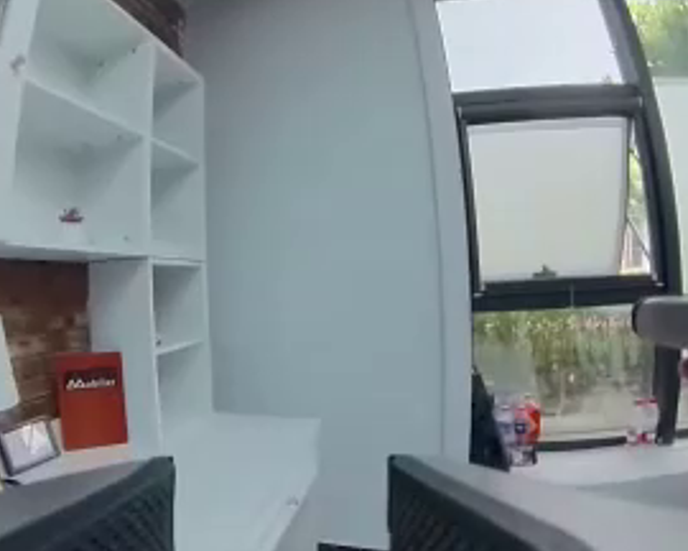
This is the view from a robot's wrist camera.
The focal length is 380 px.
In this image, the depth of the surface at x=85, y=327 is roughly 103 cm.
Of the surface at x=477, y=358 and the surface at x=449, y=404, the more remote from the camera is the surface at x=477, y=358.
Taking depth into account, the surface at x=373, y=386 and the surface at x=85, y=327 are 102 cm apart.
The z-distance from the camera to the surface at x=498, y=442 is 142 cm.
